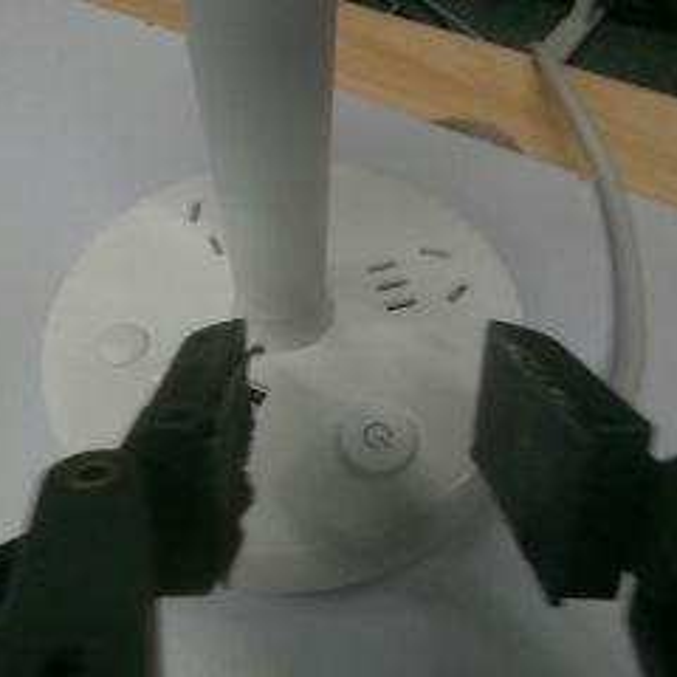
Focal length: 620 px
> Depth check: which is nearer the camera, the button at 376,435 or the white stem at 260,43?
The white stem.
